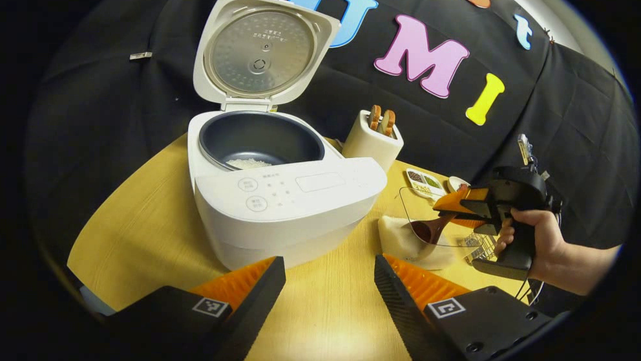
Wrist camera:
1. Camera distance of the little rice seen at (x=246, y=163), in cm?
40.4 cm
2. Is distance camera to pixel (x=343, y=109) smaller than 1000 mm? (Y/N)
Y
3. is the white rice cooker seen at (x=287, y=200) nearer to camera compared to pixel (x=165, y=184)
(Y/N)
Y
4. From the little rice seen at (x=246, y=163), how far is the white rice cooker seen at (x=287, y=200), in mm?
267 mm
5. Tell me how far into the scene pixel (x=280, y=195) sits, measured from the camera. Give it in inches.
6.9 in
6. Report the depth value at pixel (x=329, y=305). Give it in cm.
26.3 cm
